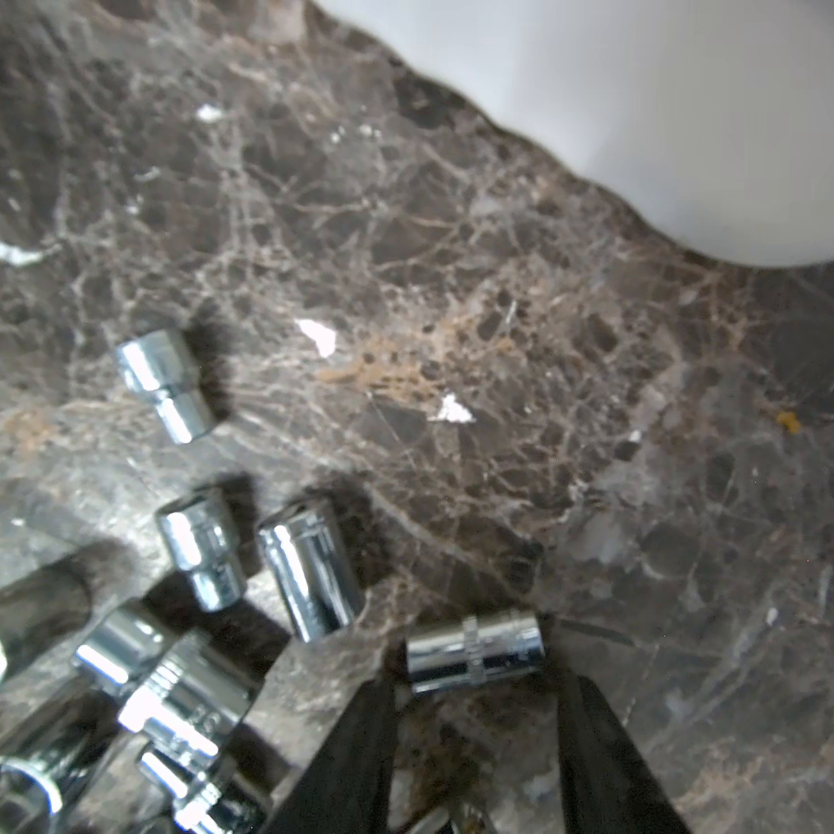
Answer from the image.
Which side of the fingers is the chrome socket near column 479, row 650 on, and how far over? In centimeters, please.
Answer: 0.1cm to the right
